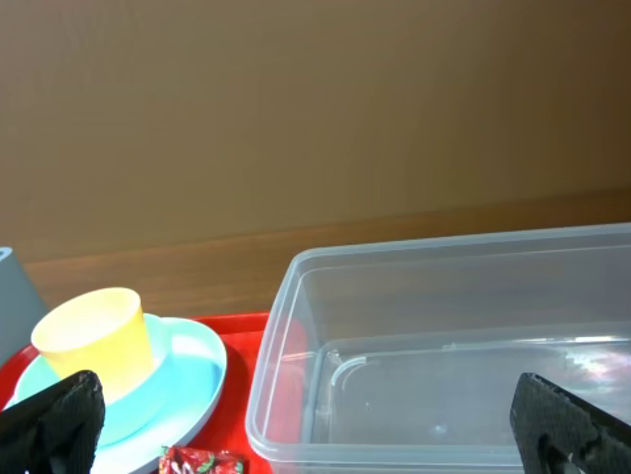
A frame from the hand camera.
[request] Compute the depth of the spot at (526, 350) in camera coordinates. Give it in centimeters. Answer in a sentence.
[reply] Relative to the camera, the spot at (526, 350) sits at a depth of 33.7 centimeters.
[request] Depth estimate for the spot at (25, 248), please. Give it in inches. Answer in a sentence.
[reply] The depth of the spot at (25, 248) is 26.1 inches.
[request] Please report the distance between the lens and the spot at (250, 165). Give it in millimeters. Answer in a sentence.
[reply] Measured from the camera, the spot at (250, 165) is 589 millimeters away.
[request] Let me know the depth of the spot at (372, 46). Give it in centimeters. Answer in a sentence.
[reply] The estimated depth of the spot at (372, 46) from the camera is 51.9 centimeters.
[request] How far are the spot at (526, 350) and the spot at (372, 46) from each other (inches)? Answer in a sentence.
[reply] A straight line from the spot at (526, 350) to the spot at (372, 46) would be 15.0 inches long.
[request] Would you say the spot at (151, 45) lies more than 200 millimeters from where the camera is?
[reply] yes
